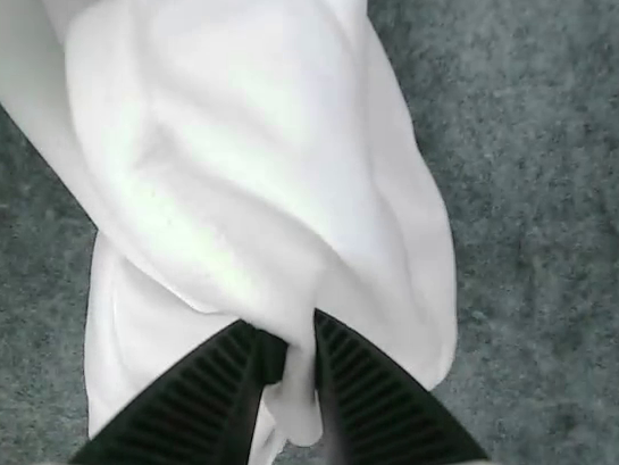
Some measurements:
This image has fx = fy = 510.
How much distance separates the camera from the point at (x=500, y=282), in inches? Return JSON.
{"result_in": 7.3}
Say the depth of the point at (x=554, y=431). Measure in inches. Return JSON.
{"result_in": 8.3}
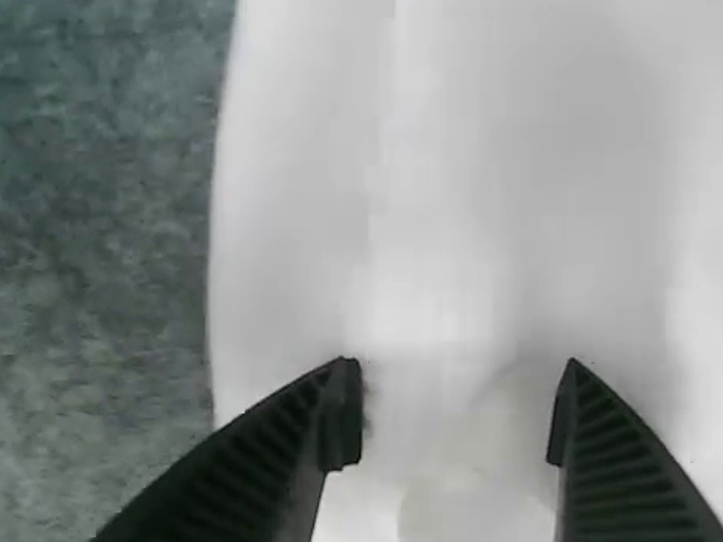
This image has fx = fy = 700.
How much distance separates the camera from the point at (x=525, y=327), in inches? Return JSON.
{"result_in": 5.2}
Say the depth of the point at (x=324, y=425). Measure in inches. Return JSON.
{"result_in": 4.6}
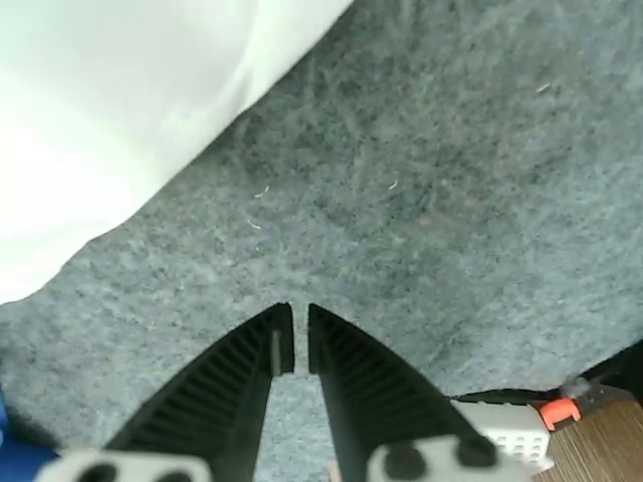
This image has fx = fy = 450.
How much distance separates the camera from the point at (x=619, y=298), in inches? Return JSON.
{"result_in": 7.6}
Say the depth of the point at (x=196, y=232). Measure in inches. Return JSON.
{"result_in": 5.6}
